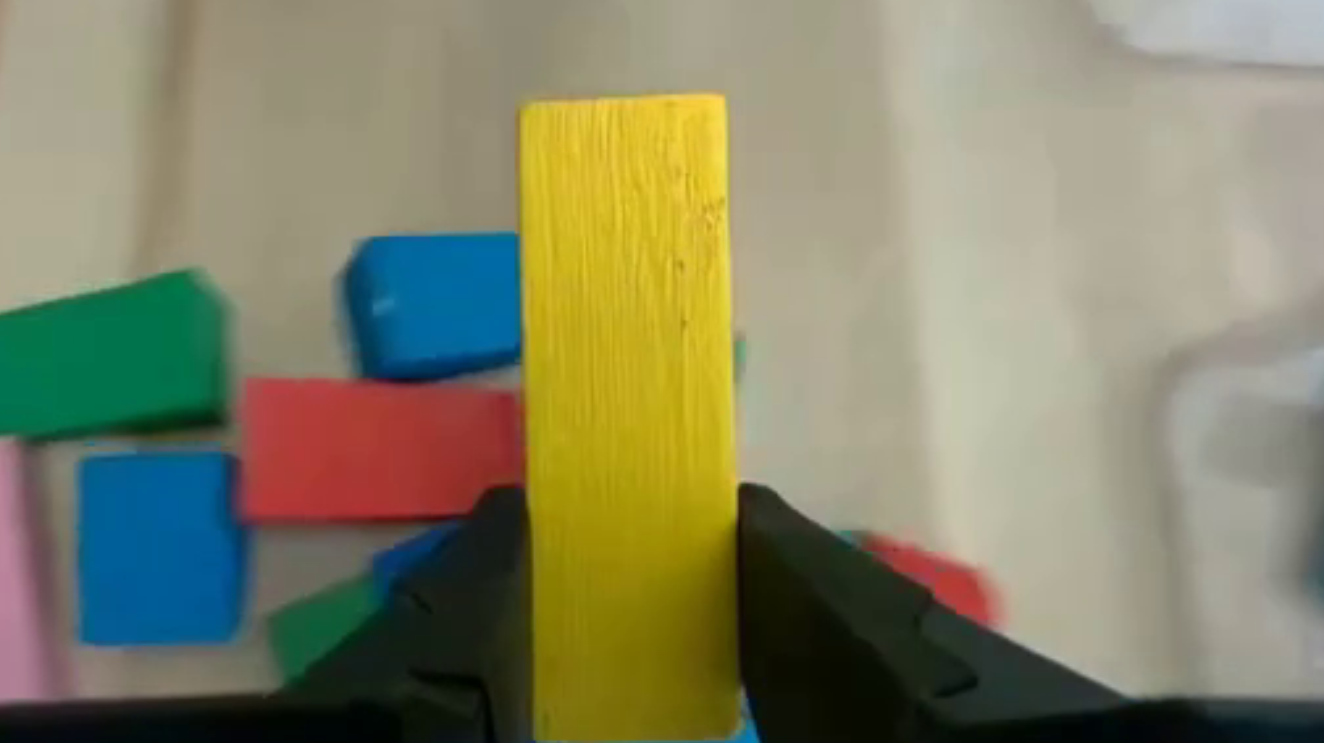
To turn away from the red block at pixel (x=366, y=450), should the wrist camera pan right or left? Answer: right
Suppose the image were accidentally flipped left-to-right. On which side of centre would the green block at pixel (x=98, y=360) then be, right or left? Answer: right
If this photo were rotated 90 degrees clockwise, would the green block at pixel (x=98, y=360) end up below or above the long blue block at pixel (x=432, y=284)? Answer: above
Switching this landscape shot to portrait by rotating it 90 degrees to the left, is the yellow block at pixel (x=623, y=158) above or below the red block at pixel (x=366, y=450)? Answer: above
